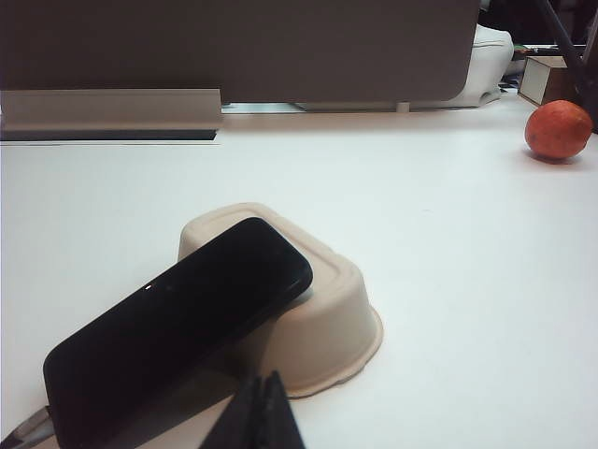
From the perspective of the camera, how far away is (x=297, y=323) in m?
0.258

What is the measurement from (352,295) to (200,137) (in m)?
0.480

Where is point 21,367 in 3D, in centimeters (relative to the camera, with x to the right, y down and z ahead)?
(-19.0, 9.7, 28.6)

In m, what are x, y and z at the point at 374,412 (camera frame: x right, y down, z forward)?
(0.042, 0.114, 0.257)

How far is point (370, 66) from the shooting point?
737mm

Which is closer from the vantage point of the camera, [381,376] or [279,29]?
[381,376]

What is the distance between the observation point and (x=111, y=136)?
2.243ft

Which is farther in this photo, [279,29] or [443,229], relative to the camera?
[279,29]

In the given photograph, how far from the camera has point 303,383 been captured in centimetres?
26.6

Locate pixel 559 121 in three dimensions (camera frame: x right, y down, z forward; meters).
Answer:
(0.336, -0.134, 0.563)

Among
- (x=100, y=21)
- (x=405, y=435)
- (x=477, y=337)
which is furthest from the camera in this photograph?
(x=100, y=21)

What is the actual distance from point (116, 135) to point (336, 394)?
0.586m

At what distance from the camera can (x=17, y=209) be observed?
474 mm

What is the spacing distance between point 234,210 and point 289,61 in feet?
1.457

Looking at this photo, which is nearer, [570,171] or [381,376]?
[381,376]

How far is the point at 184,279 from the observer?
0.277 m

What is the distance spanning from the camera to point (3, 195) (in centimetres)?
50.4

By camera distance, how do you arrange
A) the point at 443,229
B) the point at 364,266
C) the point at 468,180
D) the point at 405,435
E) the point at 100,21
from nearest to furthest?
the point at 405,435, the point at 364,266, the point at 443,229, the point at 468,180, the point at 100,21

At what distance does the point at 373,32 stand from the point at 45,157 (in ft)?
1.769

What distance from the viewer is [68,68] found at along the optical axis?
0.720 metres

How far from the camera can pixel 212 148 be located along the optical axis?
639 mm

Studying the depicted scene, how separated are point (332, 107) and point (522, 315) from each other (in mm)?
555

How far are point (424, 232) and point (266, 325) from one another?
23.2 cm
